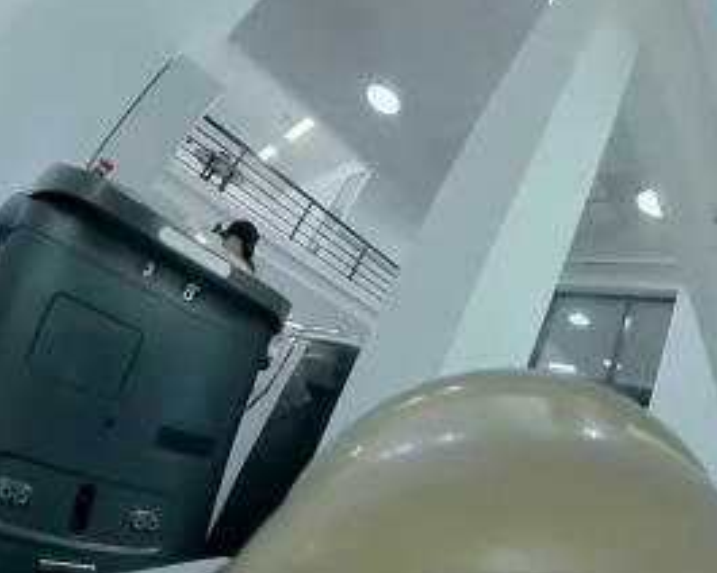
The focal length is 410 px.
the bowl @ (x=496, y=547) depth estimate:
6.1 centimetres
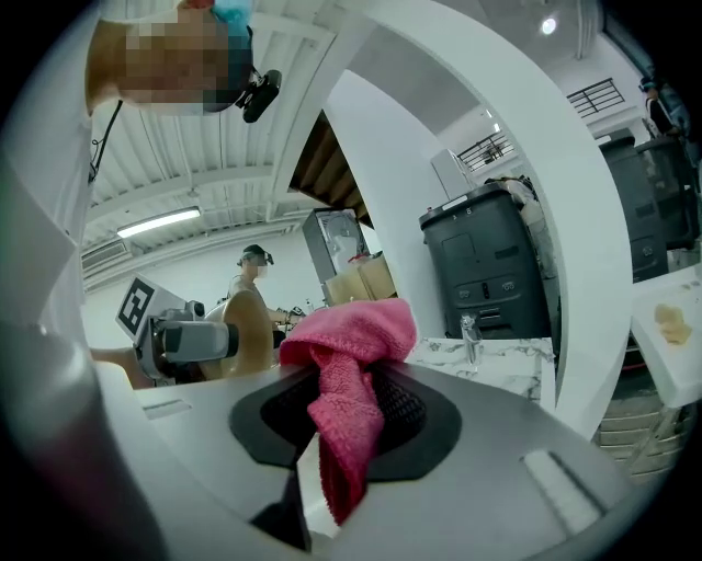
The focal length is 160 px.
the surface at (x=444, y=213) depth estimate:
74.4 centimetres
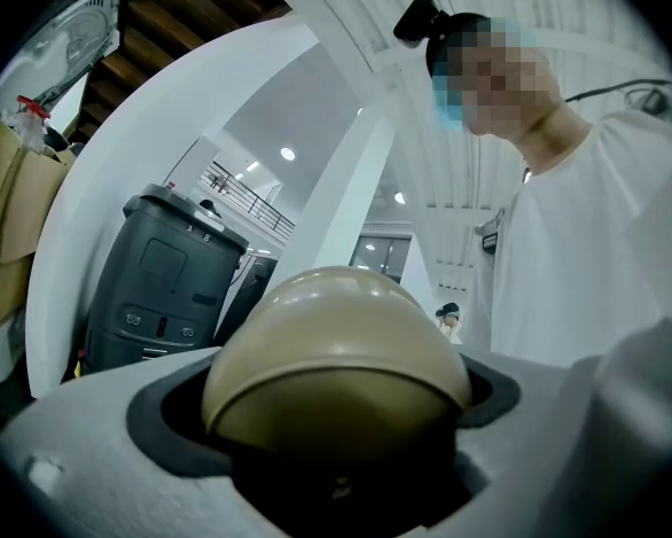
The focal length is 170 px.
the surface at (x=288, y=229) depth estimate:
607.3 centimetres
